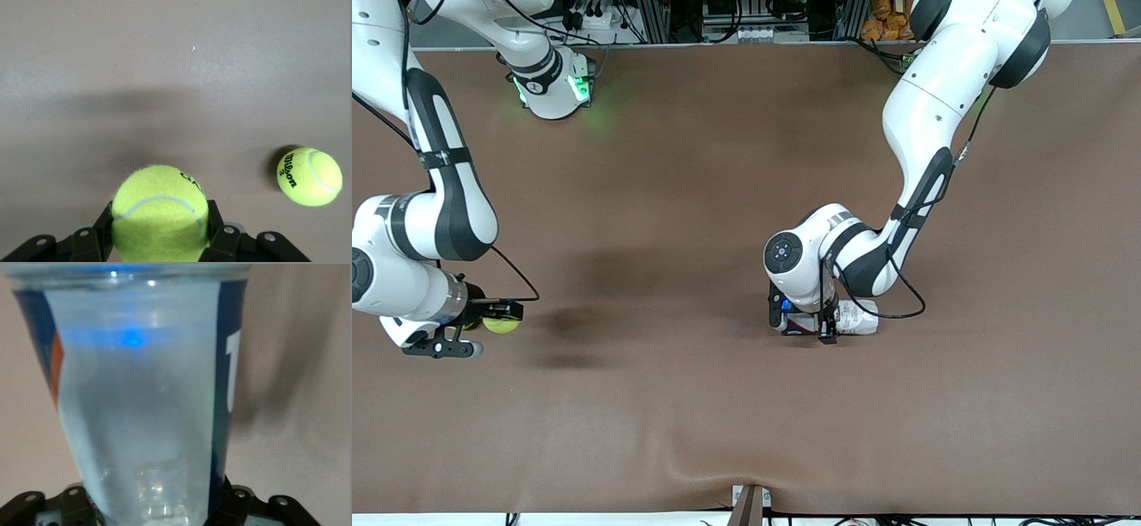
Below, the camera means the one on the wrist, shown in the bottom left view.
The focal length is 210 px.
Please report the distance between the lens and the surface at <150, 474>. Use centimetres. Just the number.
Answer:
10.4
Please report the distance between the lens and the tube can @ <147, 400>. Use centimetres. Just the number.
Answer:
10.8
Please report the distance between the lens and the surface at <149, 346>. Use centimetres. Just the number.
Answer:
11.0
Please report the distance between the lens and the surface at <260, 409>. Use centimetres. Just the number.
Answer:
13.6
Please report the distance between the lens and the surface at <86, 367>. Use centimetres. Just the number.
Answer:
11.1
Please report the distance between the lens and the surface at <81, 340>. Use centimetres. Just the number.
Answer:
11.2
